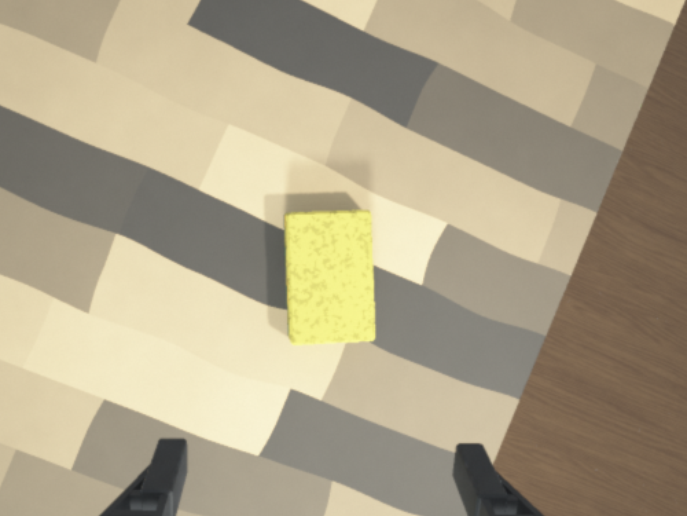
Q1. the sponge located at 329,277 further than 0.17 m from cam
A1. Yes.

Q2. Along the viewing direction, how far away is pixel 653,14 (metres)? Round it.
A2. 0.47

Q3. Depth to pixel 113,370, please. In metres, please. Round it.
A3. 0.42

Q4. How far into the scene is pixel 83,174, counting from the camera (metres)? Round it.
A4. 0.41

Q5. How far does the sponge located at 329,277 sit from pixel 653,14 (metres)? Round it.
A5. 0.33

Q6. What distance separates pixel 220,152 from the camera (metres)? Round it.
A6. 0.42

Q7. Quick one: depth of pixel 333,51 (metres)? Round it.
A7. 0.43

